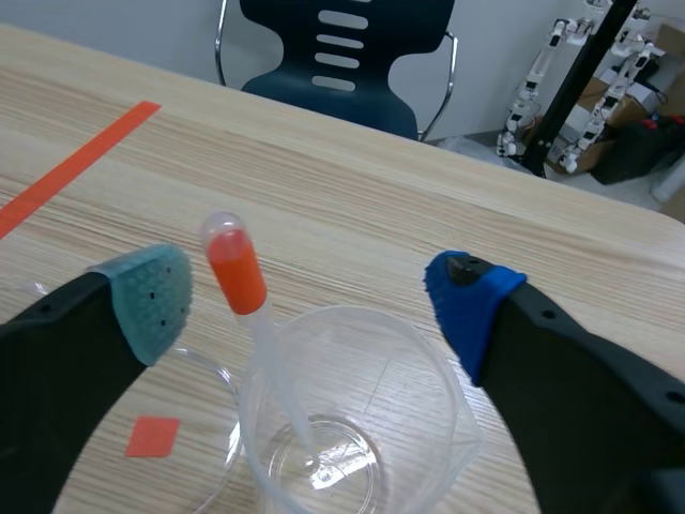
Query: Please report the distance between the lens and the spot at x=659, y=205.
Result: 179.2 cm.
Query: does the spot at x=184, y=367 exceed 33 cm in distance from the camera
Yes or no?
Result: No.
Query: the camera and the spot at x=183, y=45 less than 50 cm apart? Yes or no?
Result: No.
